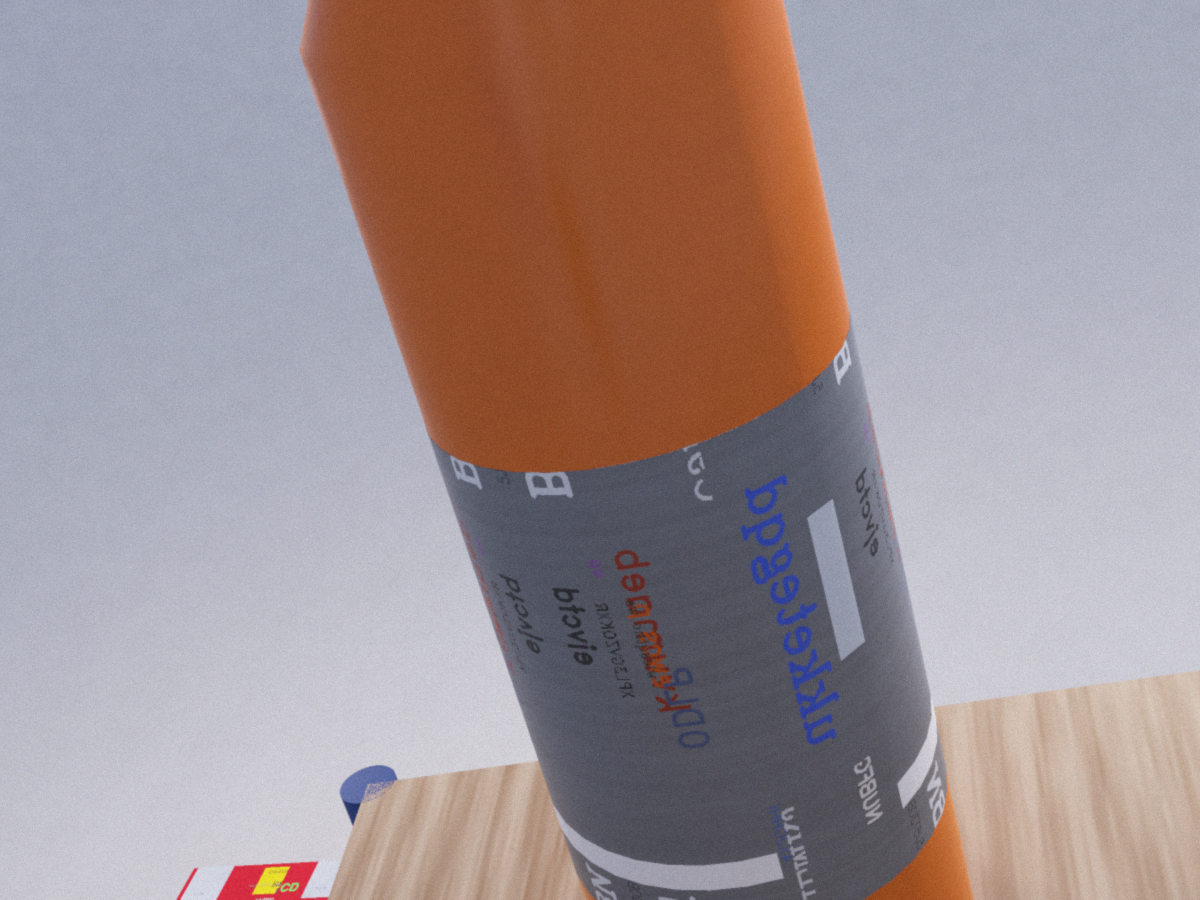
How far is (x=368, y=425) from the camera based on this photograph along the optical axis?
1.567 m

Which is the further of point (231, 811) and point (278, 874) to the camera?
point (231, 811)

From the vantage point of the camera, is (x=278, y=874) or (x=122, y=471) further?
(x=122, y=471)

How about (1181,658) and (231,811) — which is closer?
(1181,658)

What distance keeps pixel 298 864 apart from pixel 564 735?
626mm

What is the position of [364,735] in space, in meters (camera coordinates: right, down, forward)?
(-0.149, 0.181, 1.150)

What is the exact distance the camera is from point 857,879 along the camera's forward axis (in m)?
0.378

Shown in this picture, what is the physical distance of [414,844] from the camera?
502 mm

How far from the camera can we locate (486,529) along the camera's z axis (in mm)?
352

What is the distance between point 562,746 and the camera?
37.4cm

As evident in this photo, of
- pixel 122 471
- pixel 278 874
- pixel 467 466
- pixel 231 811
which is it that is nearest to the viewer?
pixel 467 466

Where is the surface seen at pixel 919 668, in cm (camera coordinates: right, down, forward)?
(6.8, 4.7, 38.7)

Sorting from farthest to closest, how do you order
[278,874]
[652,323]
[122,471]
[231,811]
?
[122,471]
[231,811]
[278,874]
[652,323]

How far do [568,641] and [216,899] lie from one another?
0.656m

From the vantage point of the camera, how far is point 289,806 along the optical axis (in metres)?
1.103

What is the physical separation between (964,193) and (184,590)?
2.615 ft

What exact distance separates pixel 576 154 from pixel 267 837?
850 millimetres

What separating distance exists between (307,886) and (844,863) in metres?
0.615

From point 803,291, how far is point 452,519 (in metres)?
1.057

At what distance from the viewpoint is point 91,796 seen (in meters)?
1.168

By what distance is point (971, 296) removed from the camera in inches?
58.51

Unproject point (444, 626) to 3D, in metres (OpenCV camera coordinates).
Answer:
(-0.106, 0.120, 1.241)

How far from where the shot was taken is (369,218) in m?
0.328
